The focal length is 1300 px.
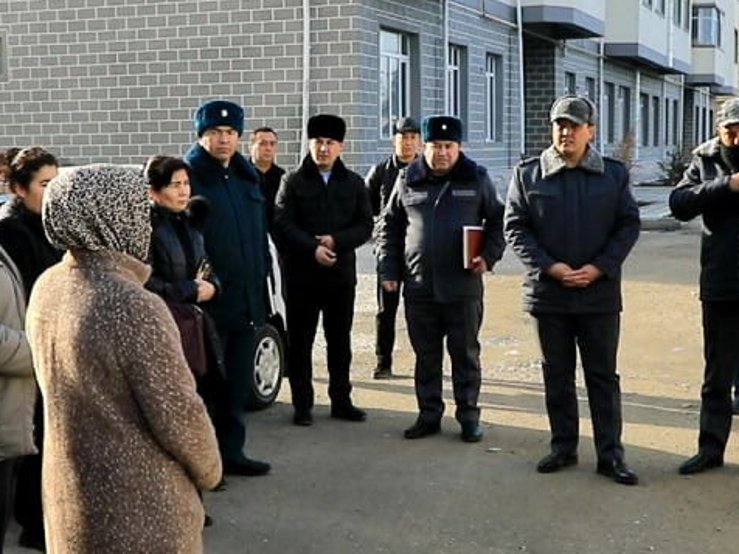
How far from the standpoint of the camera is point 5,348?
3.85 m

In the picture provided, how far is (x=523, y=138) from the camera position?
27.1 meters

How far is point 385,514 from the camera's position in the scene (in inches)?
253

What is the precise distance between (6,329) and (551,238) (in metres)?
3.99

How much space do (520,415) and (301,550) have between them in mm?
3108

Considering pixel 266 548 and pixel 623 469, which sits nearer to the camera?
pixel 266 548

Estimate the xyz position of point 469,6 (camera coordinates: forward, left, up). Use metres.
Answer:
(22.38, -1.71, 4.61)

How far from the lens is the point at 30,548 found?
19.4 ft

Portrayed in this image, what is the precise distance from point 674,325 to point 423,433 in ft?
17.9

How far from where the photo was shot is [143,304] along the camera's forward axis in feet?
10.8

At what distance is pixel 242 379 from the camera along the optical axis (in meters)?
7.62

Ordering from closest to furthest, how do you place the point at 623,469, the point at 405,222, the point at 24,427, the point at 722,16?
the point at 24,427 → the point at 623,469 → the point at 405,222 → the point at 722,16

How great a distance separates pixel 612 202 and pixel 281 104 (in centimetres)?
1146

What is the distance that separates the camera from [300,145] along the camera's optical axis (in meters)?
18.3

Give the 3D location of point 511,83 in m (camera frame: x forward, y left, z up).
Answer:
(25.21, -2.74, 3.74)

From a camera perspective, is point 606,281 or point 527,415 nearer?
point 606,281

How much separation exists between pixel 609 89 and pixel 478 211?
1092 inches

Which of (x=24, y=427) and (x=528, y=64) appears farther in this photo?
(x=528, y=64)

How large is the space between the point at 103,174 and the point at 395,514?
3.46 meters

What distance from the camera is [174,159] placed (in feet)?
20.9

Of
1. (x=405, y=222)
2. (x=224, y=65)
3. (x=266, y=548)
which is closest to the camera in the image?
(x=266, y=548)

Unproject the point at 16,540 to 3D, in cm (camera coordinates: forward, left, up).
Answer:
(606, 165, -124)

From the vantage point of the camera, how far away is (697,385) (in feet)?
32.0
